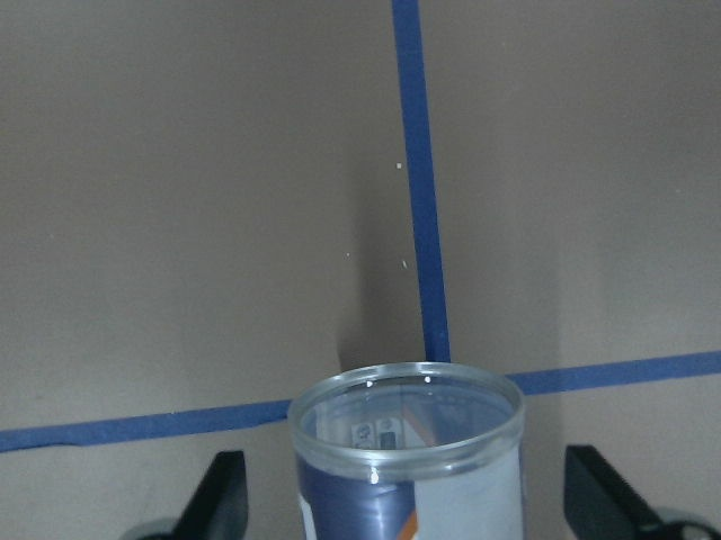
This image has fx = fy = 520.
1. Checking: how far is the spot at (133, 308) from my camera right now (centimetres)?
~20.6 cm
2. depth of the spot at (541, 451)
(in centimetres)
~22.0 cm
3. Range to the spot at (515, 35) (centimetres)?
~20.3 cm
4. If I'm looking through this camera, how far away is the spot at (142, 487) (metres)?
~0.213 m
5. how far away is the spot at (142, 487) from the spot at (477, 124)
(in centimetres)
~19.9 cm
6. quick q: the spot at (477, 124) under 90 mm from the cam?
no
